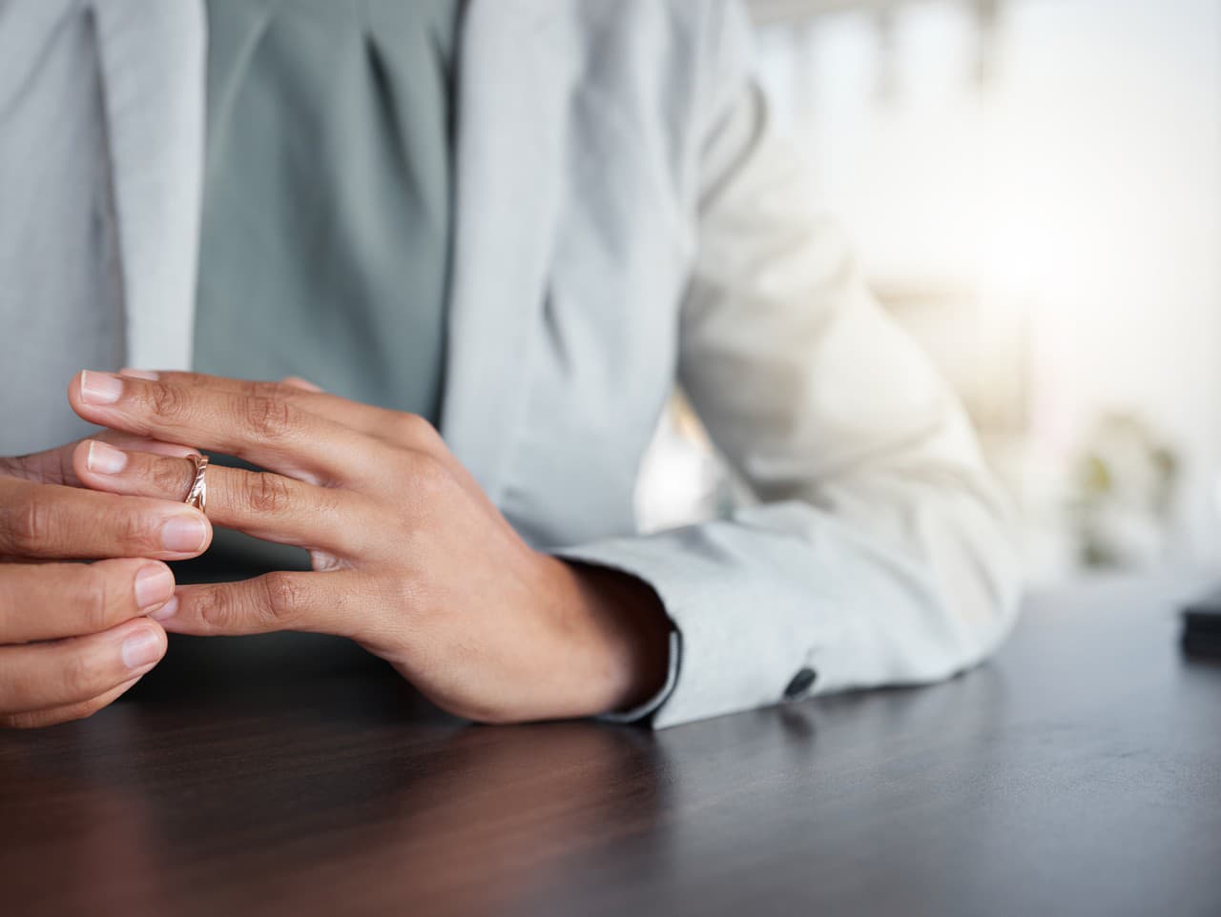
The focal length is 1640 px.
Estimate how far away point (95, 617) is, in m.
0.418
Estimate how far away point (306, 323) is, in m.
0.634
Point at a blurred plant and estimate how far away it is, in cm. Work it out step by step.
Location: (1125, 494)
Opposite edges: (1119, 566), (1129, 415)
Size in pixels = √((1129 - 1119)² + (566 - 415)²) = 151 px
Physical size ≈ 25.0 cm
Distance from the camera = focal length · physical size / size in pixels = 1640 · 25.0 / 151 = 271.5 cm
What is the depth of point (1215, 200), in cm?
280.6
